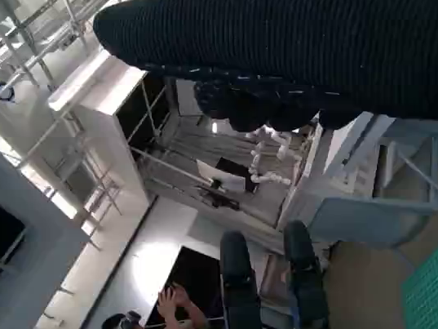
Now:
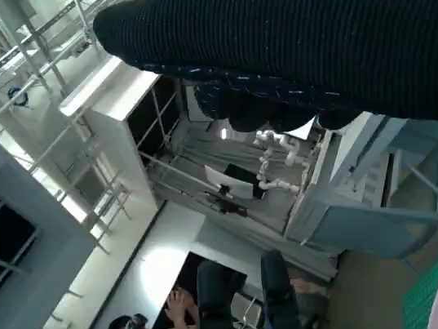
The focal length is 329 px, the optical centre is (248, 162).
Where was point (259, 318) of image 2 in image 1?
hidden
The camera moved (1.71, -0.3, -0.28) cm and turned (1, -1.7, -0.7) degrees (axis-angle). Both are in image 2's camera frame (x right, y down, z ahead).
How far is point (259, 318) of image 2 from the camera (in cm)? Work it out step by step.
Match in image 1: hidden, so can't triangulate
Depth by eye ~ 301.6 cm
